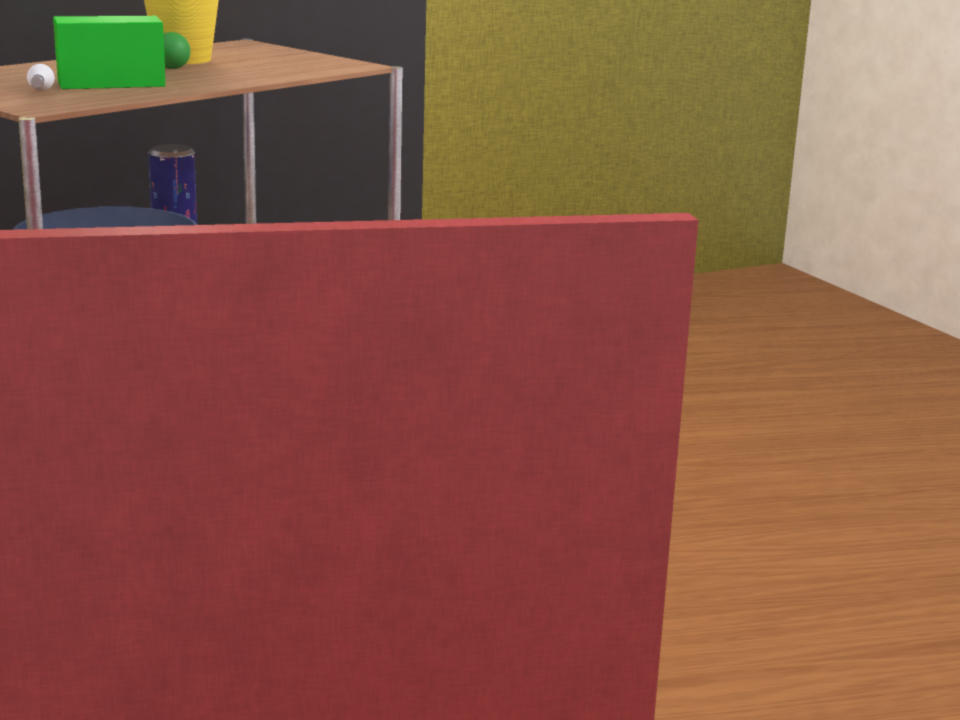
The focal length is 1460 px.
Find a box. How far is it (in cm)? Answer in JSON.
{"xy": [109, 52], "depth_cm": 146.4}
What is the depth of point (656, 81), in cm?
452.0
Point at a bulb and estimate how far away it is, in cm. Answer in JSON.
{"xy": [40, 77], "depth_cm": 142.3}
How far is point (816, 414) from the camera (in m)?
3.712
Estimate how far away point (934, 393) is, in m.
3.879
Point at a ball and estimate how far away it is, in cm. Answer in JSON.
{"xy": [175, 50], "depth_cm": 157.2}
